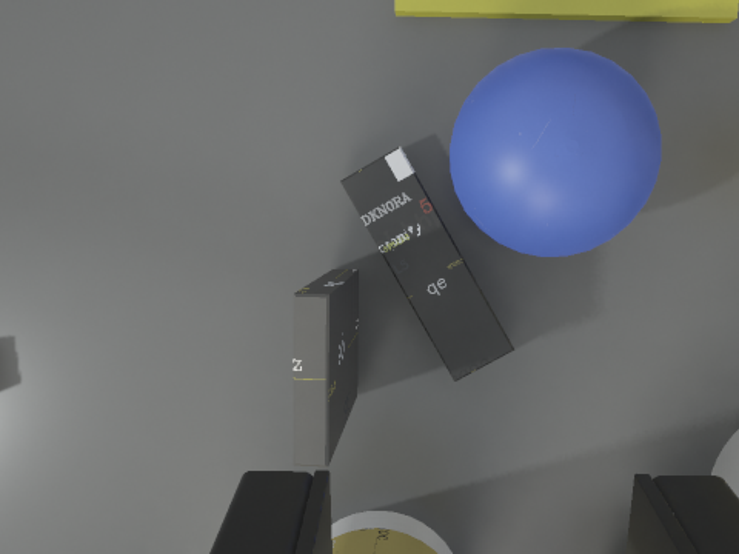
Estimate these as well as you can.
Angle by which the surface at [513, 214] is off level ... 48 deg
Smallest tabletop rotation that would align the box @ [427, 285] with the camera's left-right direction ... 60 deg
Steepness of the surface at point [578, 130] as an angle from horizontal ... 9 deg
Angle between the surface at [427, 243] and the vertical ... 90 deg
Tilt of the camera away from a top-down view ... 8 deg
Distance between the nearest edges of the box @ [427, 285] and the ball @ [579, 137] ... 0.6 inches
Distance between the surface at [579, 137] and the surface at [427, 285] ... 3.3 inches
